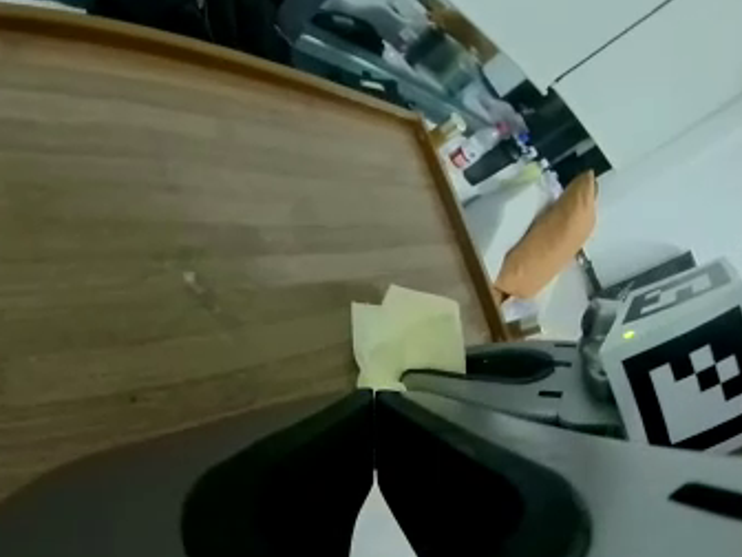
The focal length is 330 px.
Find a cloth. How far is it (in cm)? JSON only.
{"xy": [411, 337], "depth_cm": 21.0}
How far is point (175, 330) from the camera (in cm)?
14.8
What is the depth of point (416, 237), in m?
0.298
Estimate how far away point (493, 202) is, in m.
1.063
